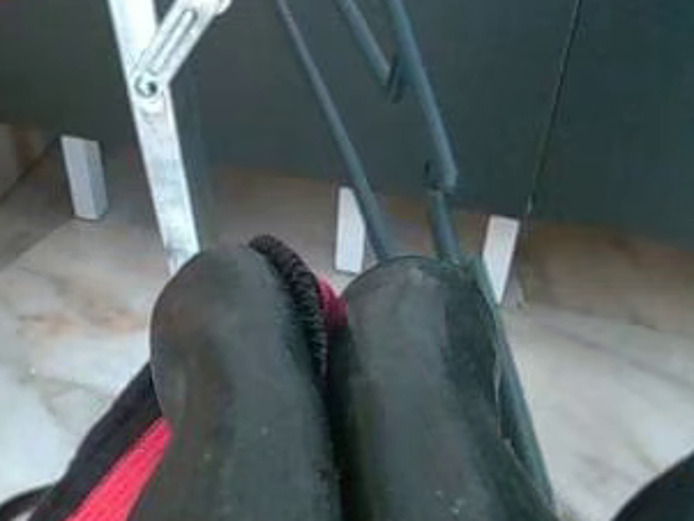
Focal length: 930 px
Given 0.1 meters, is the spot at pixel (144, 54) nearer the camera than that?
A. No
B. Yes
A. No
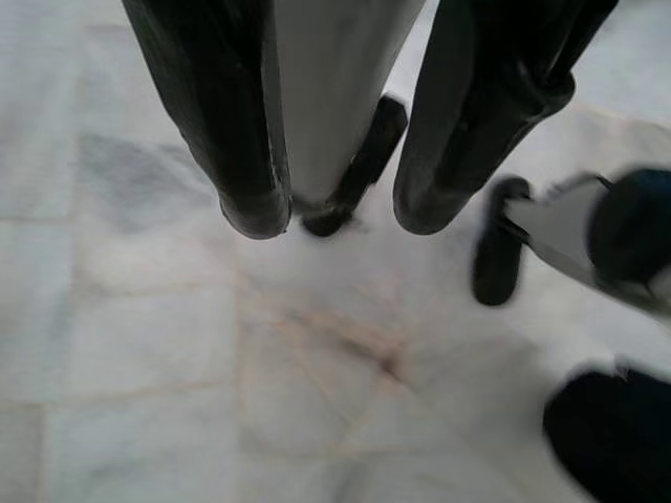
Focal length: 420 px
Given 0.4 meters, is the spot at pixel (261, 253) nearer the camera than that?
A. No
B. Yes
A. No
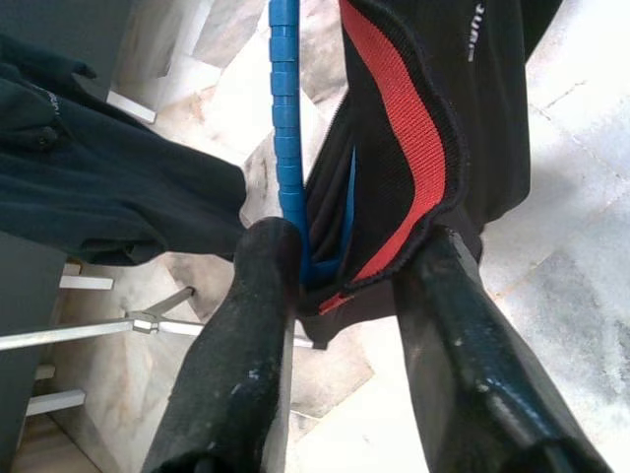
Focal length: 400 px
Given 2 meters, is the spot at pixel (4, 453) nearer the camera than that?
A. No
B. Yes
B. Yes
